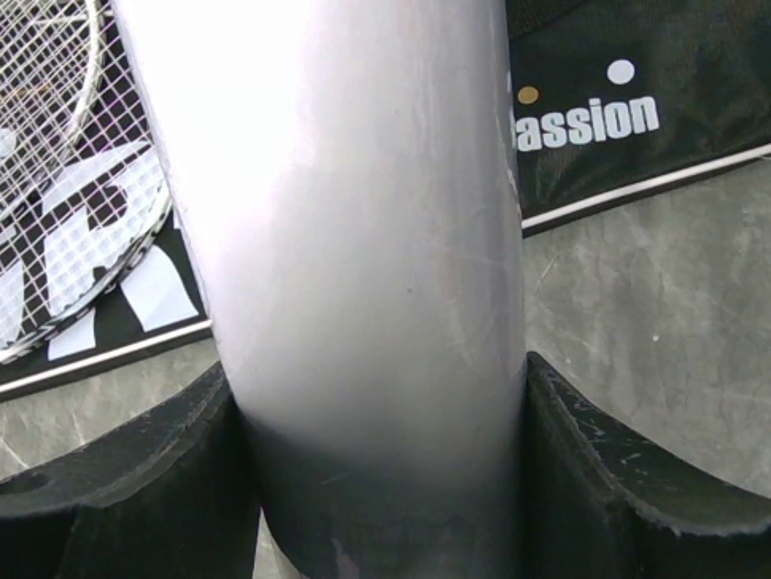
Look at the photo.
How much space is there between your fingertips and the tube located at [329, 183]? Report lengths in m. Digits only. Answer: 0.068
